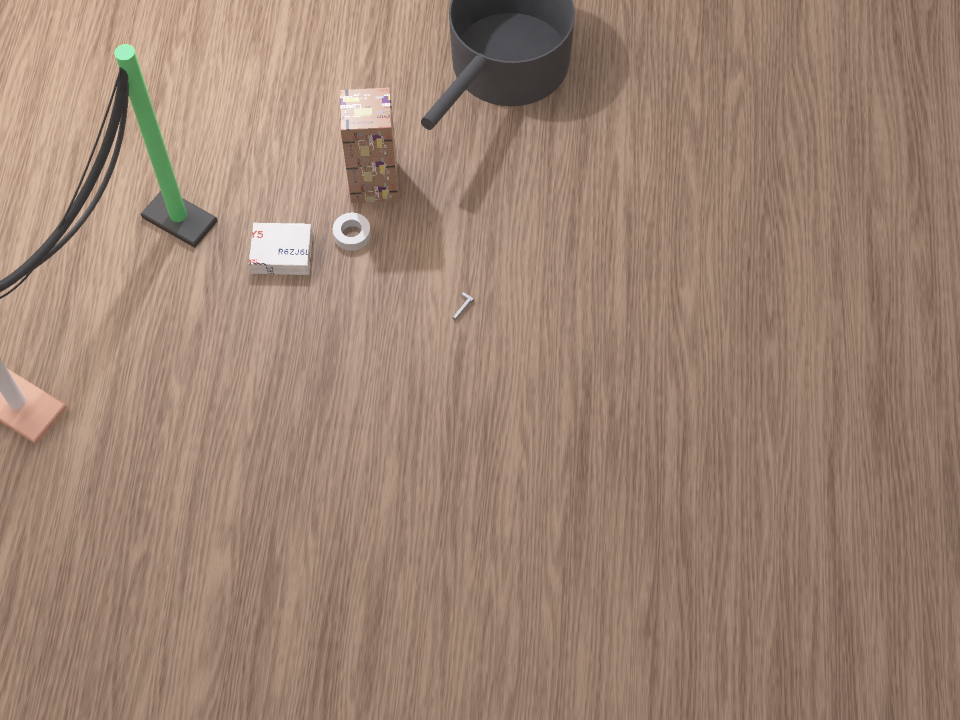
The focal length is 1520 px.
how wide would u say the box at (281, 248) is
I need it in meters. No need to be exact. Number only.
0.1

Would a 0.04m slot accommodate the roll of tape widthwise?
no

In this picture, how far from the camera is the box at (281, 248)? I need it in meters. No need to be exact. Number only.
2.3

